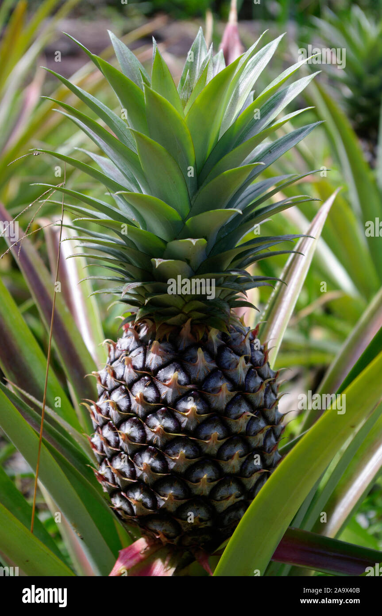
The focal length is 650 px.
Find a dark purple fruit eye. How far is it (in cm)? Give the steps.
Location: (195, 511)
Edge pixels: (176, 511), (213, 511)
Apparent size = 213 - 176 = 37 px
True size ≈ 2.4 cm
Depth = focal length * true size / apparent size = 650 * 2.4 / 37 = 42.2 cm
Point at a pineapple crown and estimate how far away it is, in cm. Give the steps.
Location: (183, 179)
Edge pixels: (166, 322), (200, 29)
Apparent size = sqrt((200 - 166)^2 + (322 - 29)^2) = 295 px
True size ≈ 20.0 cm
Depth = focal length * true size / apparent size = 650 * 20.0 / 295 = 44.1 cm
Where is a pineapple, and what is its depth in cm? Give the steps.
Location: (183, 285)
Edge pixels: (183, 547), (198, 34)
Apparent size = sqrt((198 - 183)^2 + (547 - 34)^2) = 513 px
True size ≈ 34.9 cm
Depth = focal length * true size / apparent size = 650 * 34.9 / 513 = 44.2 cm
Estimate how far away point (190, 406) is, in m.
0.432
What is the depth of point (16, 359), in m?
0.510
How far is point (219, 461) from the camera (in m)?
0.437
